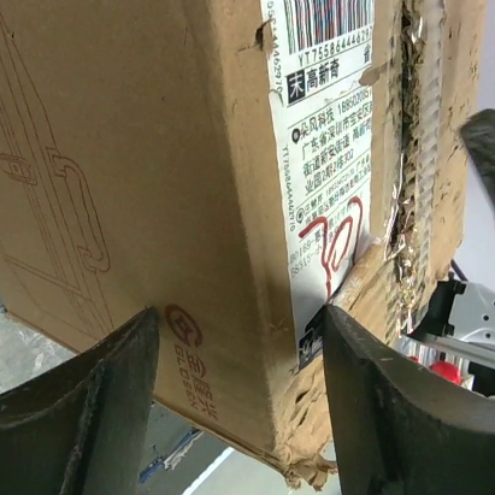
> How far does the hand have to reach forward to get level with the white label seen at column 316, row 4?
About 28 mm, forward only.
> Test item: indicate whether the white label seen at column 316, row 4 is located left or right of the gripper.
Right, I think.
